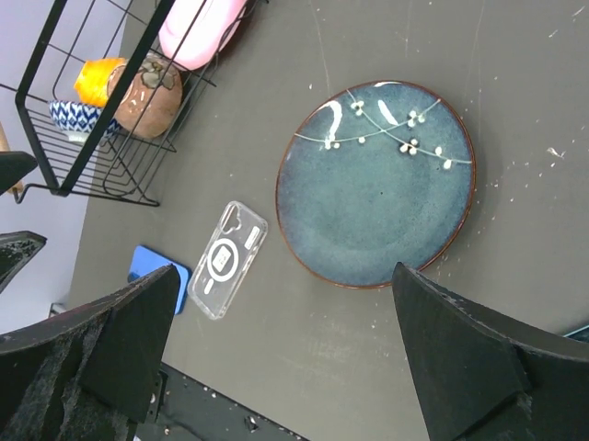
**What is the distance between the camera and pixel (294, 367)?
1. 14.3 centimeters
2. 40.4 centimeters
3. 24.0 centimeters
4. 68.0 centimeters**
2

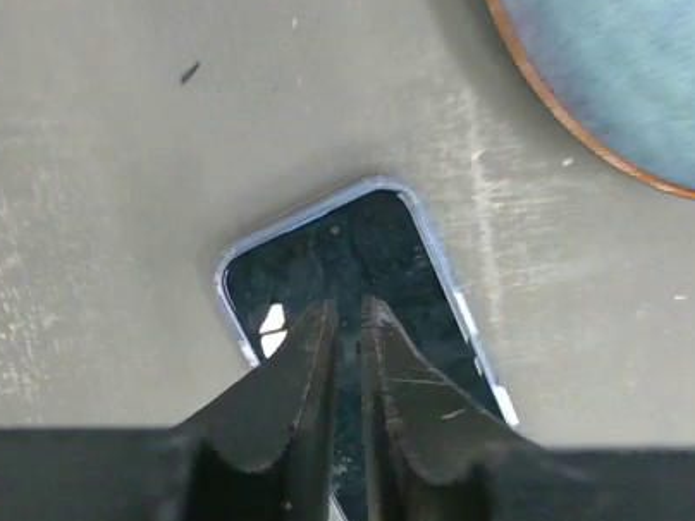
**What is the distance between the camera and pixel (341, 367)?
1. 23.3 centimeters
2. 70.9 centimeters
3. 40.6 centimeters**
1

